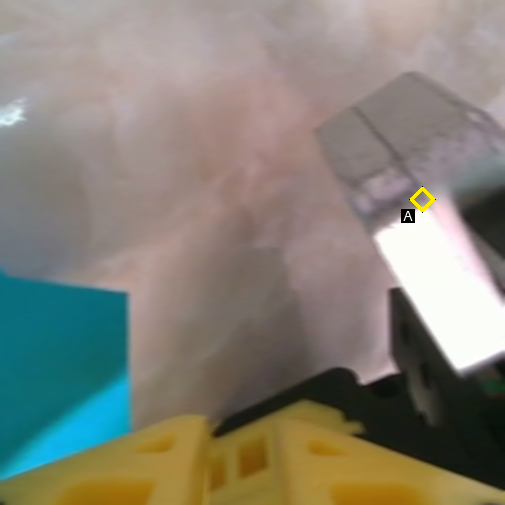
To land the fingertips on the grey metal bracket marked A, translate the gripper 2.3 cm right, 4.3 cm up and 0.0 cm back.
